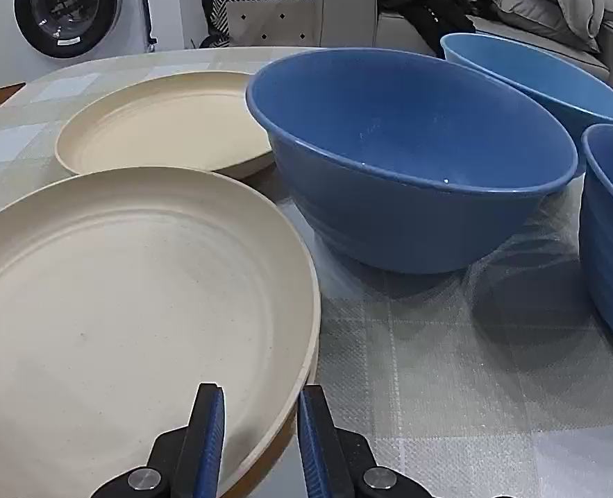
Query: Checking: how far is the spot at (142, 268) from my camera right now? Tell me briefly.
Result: The camera sees the spot at (142, 268) at a depth of 19.4 centimetres.
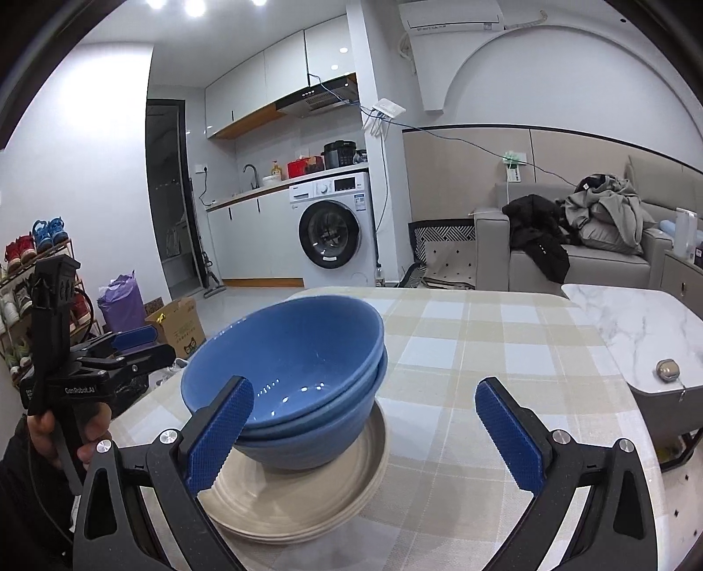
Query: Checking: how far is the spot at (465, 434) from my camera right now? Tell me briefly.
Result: The camera sees the spot at (465, 434) at a depth of 24.2 centimetres.
